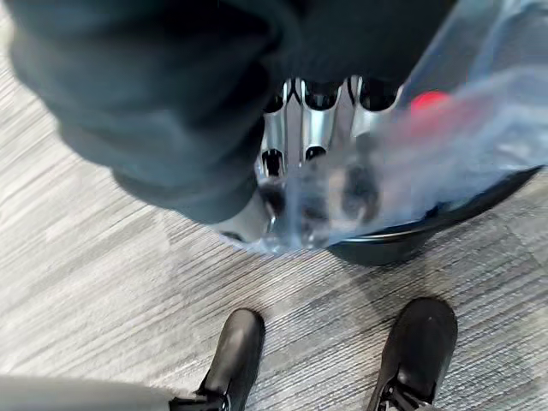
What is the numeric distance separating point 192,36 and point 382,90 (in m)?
0.07

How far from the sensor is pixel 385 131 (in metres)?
0.11

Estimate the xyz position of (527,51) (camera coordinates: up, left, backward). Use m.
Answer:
(0.051, -0.082, -0.082)

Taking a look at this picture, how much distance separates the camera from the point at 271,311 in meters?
0.42

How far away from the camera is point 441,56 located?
0.09m

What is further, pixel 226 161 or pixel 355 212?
pixel 355 212

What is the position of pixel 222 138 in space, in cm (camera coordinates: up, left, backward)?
(1.8, 0.9, -6.2)

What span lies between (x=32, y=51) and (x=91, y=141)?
0.02 m

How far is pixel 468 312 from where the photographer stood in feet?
1.19

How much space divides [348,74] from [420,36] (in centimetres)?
1.5

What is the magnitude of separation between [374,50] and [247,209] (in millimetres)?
58

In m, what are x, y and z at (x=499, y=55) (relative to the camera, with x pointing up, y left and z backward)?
(0.061, -0.089, -0.100)

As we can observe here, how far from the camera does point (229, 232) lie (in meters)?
0.11

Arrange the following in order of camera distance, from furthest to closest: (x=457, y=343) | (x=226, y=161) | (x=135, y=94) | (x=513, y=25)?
(x=457, y=343) → (x=513, y=25) → (x=226, y=161) → (x=135, y=94)

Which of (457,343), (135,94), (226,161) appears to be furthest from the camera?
(457,343)

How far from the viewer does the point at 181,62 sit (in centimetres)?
4.6

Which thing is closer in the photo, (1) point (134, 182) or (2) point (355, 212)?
(1) point (134, 182)

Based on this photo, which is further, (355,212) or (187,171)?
(355,212)

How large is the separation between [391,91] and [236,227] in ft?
0.23

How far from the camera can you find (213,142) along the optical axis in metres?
0.06

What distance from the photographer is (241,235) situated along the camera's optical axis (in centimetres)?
11.0

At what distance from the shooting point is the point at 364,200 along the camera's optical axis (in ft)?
0.40

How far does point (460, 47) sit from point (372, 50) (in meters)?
0.08
